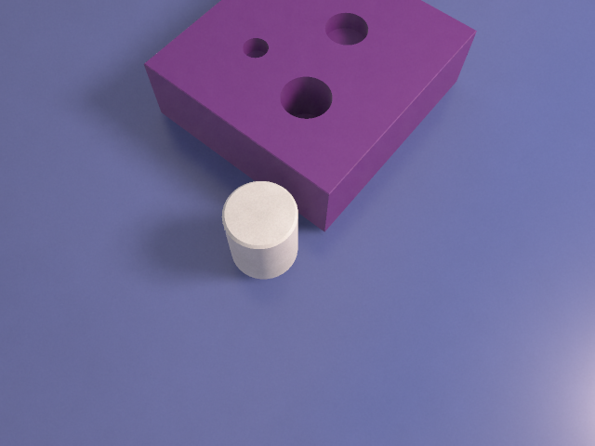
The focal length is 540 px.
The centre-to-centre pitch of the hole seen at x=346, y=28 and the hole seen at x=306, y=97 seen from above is 2.2in.
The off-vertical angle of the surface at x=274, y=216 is 90 deg.
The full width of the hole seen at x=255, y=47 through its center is 0.6in.
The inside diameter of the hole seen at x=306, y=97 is 1.1in.
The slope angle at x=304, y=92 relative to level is 90 deg.
